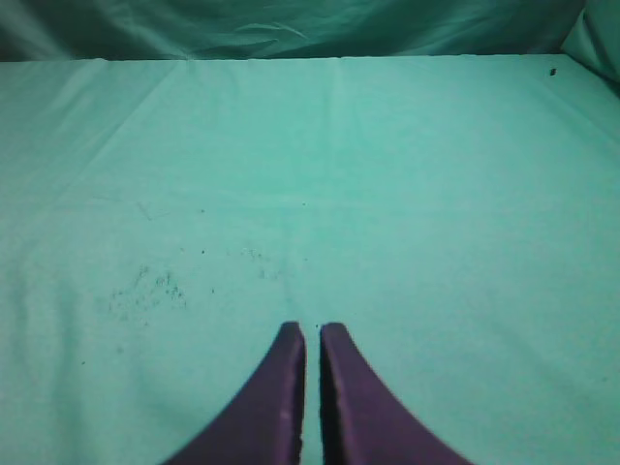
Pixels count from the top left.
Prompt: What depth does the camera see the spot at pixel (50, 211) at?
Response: Looks like 40.7 cm.

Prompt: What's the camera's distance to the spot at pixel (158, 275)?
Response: Approximately 33.8 cm.

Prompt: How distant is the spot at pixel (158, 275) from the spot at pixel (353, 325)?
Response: Somewhere around 14.3 cm.

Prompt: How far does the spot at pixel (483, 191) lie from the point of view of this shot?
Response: I'd say 39.7 cm.

